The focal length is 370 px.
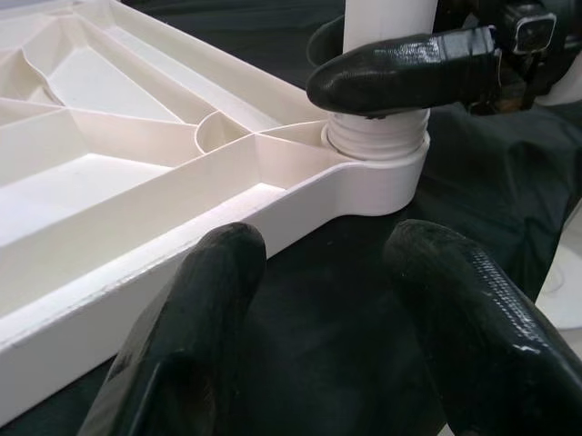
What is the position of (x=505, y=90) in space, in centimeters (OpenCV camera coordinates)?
(7.5, -4.7, 13.2)

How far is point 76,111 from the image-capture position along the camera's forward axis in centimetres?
19.2

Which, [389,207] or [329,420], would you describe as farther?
[389,207]

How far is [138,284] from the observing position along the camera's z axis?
10.5 centimetres

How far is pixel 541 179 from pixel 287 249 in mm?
148

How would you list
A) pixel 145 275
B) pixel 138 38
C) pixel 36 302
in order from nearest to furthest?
1. pixel 145 275
2. pixel 36 302
3. pixel 138 38

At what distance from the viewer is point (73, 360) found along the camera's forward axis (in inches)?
4.32

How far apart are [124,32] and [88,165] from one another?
0.23 meters

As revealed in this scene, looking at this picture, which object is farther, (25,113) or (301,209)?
(25,113)

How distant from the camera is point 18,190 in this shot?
199 mm

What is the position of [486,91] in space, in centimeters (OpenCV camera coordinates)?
(6.8, -4.6, 13.1)

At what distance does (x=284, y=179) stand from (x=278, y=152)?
0.01m

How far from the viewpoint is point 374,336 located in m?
0.14

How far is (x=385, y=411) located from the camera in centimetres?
12.4

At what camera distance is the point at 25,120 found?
187 mm

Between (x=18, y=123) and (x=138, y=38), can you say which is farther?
(x=138, y=38)

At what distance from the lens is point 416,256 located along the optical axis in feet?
0.27

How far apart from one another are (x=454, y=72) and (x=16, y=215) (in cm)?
21.0

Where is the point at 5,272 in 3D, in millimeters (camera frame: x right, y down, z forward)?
(-97, 18, 122)

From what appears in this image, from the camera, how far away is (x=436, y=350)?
0.250 feet

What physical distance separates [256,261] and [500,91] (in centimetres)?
10.7

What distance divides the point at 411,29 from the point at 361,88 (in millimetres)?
28

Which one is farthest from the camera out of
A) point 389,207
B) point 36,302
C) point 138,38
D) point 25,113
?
point 138,38
